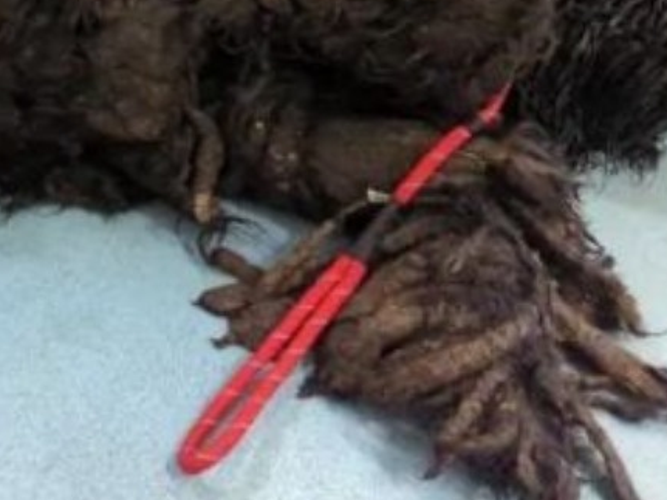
| the red leash at <311, 313> range from camera | 1.94 meters |
| sensor-to-point <423, 163> distance | 1.96 meters |
| est. distance point <423, 163> to the red leash at <311, 313> | 0.15 meters |
| lens-to-point <67, 420> distance | 1.92 meters |
| point <621, 302> depth estimate | 1.98 meters |
| point <129, 254> distance from viewpoint | 2.06 meters |
| point-to-point distance point <621, 302>–point <129, 254> | 0.39 meters |
